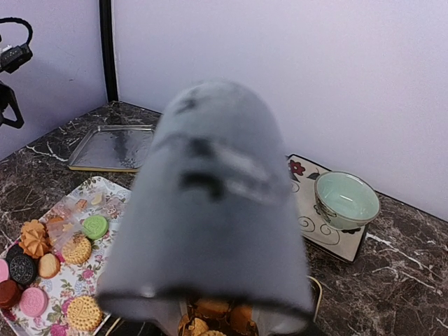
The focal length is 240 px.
**Suppose the lens faces south horizontally: is the green cookie more to the east or west of the image centre?**
East.

**To tow the green cookie further from the centre of the photo, which side of it should the rope be tied to, right or left?**
Left.

